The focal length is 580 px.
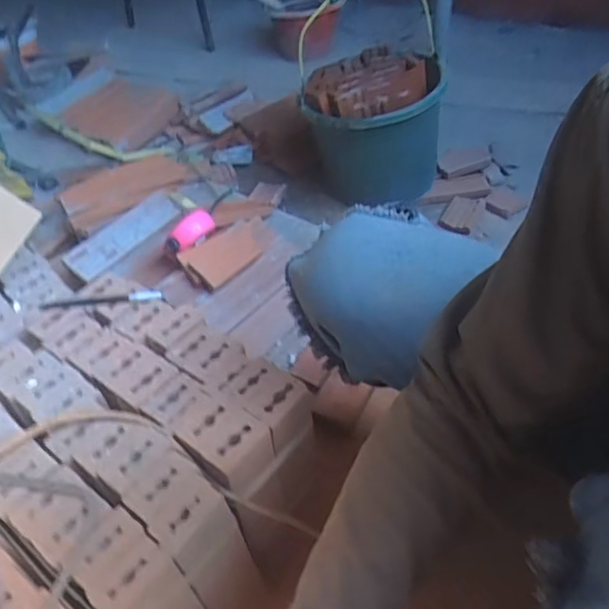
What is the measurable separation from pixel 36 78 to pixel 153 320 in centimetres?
139.7

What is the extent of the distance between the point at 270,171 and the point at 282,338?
21.40 inches

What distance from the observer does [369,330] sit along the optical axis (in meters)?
0.51

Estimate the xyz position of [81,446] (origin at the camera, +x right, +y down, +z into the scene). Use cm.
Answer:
(-21.6, 13.8, 56.4)

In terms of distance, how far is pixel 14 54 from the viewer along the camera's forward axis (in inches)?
65.46

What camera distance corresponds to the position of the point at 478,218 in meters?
1.12

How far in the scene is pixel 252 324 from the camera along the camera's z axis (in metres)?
0.91

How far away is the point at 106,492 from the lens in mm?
529

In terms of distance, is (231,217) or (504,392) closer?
(504,392)

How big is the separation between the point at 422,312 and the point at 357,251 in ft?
0.26

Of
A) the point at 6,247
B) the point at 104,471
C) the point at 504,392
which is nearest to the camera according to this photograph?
the point at 504,392

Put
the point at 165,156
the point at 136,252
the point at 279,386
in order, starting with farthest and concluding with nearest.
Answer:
the point at 165,156, the point at 136,252, the point at 279,386

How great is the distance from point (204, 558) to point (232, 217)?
703 millimetres

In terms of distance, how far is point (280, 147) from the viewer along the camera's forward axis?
1406 millimetres

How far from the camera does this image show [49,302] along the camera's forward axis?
728 millimetres

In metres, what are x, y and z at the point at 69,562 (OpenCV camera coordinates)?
(-0.197, 0.216, 0.488)

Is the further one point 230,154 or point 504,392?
point 230,154

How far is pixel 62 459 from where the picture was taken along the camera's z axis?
56.1 centimetres

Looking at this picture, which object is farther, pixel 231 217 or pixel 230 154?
pixel 230 154

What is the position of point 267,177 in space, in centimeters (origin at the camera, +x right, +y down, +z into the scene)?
(-8.4, -28.6, 131.1)

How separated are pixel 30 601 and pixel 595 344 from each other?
1.510 ft

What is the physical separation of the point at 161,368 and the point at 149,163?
2.523 ft

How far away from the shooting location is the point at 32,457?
21.80 inches
